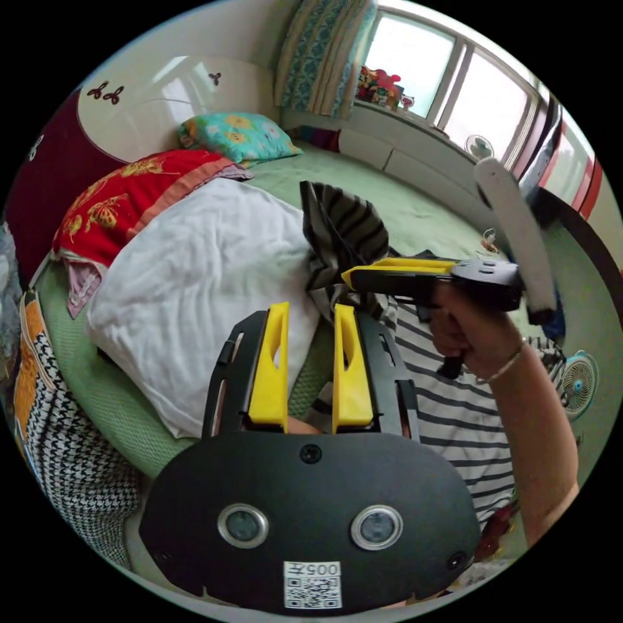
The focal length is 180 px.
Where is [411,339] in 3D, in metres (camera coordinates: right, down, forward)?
(0.206, 0.048, 0.352)

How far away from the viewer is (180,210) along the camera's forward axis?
25.2cm

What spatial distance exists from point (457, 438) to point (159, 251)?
0.66 m

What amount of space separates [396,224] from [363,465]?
764mm

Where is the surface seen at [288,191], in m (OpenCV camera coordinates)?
(-0.100, -0.484, 0.607)

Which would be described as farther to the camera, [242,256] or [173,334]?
[242,256]

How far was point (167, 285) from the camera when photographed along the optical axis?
216 millimetres

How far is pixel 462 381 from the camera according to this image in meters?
0.33

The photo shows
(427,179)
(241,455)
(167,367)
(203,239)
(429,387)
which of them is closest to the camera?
(241,455)

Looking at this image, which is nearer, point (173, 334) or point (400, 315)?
point (173, 334)

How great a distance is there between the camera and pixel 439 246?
0.64 m

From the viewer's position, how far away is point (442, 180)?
106.5 centimetres

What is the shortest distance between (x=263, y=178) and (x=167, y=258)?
665mm

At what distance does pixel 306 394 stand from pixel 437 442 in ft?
0.93

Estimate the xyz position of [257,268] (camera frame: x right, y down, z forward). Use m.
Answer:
(-0.092, -0.077, 0.278)

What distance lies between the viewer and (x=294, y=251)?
12.32 inches

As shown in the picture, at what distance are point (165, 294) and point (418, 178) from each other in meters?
1.87

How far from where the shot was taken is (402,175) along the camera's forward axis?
1188 mm

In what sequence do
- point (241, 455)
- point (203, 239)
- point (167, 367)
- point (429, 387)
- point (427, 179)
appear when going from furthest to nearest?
point (427, 179) > point (429, 387) > point (203, 239) > point (167, 367) > point (241, 455)

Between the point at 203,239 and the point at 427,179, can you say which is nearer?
the point at 203,239

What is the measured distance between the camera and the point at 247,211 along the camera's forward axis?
0.31 meters

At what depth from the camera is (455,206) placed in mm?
1201

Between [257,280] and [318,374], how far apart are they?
6.81 inches
